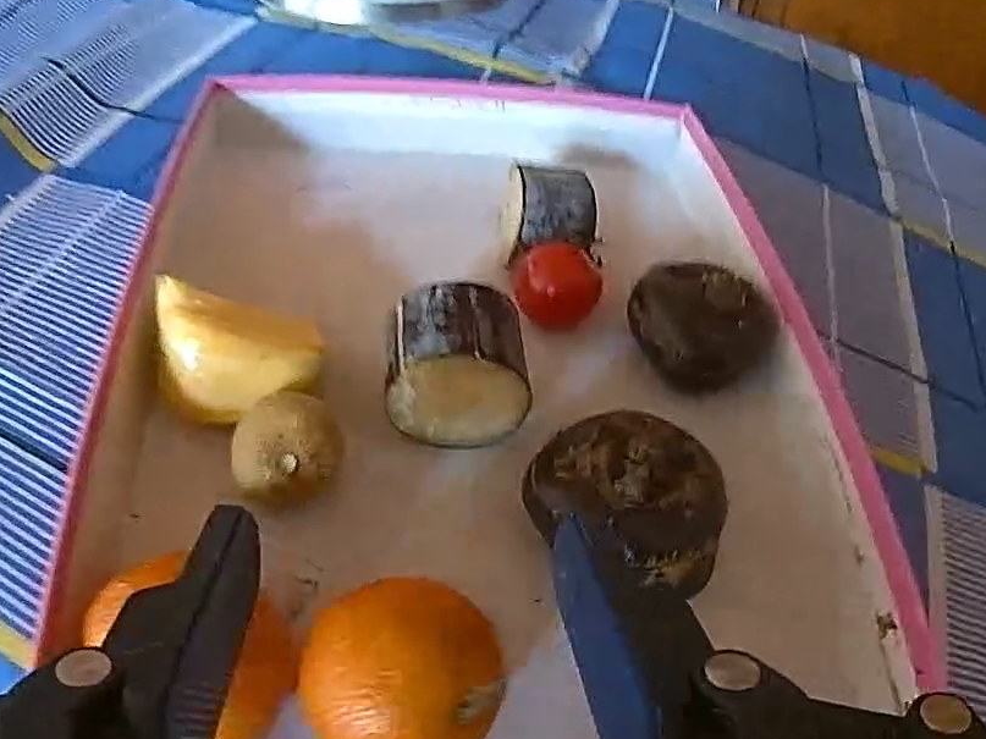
<question>Which direction, left or right, in the image should the yellow fruit wedge be carried to place it onto the cherry tomato seen at column 555, row 282?
A. left
B. right</question>
<answer>B</answer>
<question>To tow the yellow fruit wedge further from the centre of the photo, which side of it should the rope be tied to, right or left?
A. right
B. left</question>
<answer>B</answer>
